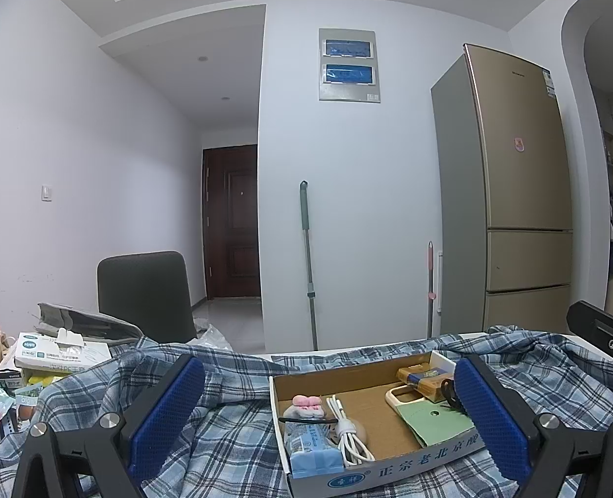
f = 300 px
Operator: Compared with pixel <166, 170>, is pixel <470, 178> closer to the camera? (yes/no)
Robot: Yes
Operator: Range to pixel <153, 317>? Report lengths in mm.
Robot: From the lens, pixel <153, 317> is about 966 mm away.
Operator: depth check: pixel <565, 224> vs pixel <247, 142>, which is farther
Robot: Between pixel <247, 142> and pixel <565, 224>, the one that lies farther from the camera is pixel <247, 142>.
